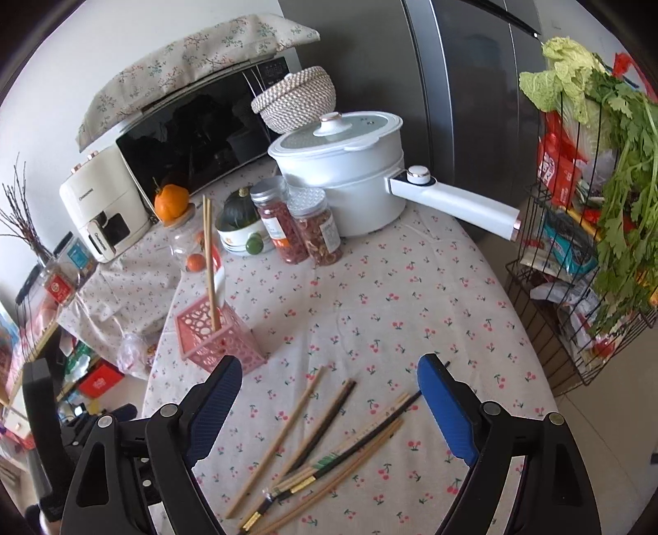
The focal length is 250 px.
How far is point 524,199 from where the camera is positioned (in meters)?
0.81

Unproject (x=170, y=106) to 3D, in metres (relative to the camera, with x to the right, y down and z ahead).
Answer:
(-0.350, -0.400, 0.359)

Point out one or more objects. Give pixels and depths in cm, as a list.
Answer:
- cherry-print cloth (411, 288): 34.6 cm
- loose chopsticks (318, 430): 24.9 cm

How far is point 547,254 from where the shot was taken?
33.8 centimetres

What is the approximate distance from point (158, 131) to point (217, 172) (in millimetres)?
190

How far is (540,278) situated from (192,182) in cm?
77.7

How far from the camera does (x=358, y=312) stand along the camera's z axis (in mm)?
345

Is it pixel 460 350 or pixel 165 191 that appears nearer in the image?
pixel 460 350

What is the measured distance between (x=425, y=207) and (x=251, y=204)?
0.33m

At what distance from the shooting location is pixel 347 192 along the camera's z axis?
357 mm

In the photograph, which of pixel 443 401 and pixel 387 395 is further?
pixel 387 395

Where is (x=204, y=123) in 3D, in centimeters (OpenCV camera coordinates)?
(-28.9, -38.0, 43.4)

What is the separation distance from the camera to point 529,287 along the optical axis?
1.244 feet

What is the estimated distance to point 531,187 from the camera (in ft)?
0.95

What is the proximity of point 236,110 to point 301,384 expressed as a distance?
587mm

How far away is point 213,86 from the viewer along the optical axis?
382mm

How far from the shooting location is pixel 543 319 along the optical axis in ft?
1.14

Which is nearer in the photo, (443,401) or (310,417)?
(443,401)
